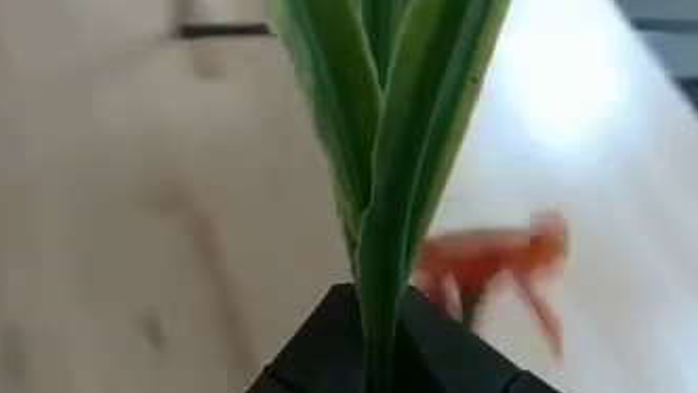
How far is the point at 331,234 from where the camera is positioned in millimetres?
421

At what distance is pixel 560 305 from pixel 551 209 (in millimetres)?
44

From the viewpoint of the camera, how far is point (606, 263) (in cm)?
28.1

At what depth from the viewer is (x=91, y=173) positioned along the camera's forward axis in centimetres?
38.3

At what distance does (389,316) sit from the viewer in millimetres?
93

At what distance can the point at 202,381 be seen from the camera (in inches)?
13.48

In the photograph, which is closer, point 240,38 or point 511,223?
point 511,223

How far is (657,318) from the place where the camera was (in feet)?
0.901

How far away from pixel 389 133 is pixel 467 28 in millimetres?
18

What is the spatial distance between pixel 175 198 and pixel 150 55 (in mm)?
111

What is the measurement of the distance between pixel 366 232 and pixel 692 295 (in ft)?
0.798

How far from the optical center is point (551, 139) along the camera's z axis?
1.016 ft

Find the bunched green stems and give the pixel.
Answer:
(377, 383)

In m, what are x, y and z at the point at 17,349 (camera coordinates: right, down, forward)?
(-0.158, 0.073, 0.318)

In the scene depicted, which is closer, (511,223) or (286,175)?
(511,223)

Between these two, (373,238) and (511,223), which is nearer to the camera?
(373,238)

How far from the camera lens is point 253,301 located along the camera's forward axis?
37.7 centimetres

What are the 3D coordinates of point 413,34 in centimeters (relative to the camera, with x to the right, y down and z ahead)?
(0.9, -2.2, 9.4)
